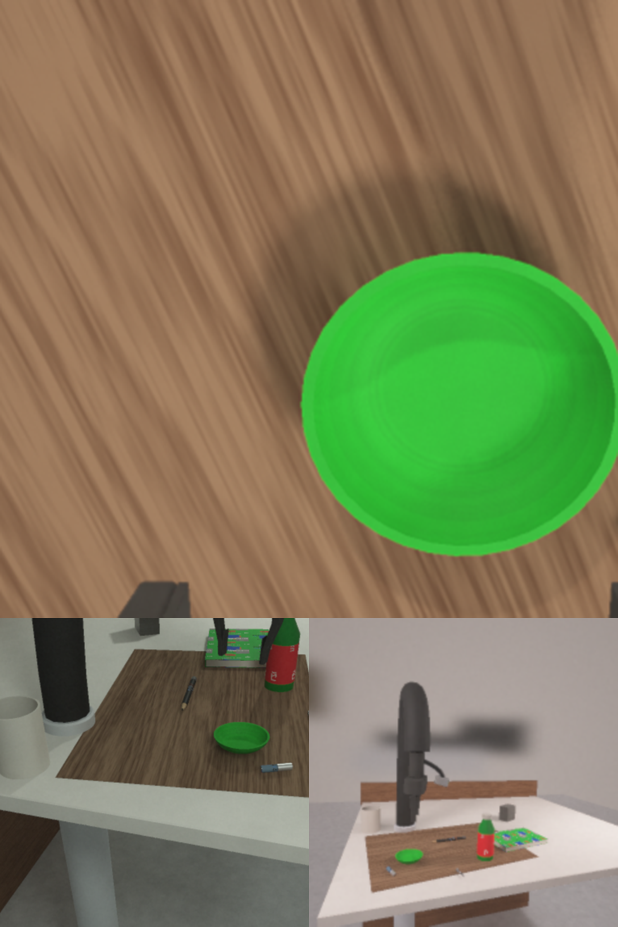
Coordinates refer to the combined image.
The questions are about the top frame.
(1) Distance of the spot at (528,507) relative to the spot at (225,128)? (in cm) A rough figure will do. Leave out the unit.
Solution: 13
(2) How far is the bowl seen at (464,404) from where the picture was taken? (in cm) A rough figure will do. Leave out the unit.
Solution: 25
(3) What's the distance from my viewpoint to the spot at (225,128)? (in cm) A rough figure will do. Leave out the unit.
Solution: 24
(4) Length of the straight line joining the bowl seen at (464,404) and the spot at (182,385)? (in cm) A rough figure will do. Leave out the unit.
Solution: 8
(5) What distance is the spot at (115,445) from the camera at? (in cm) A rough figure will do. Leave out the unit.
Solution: 27
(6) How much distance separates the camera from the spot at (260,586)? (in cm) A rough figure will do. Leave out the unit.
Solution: 28
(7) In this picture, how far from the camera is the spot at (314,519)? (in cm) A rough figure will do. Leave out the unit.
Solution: 27
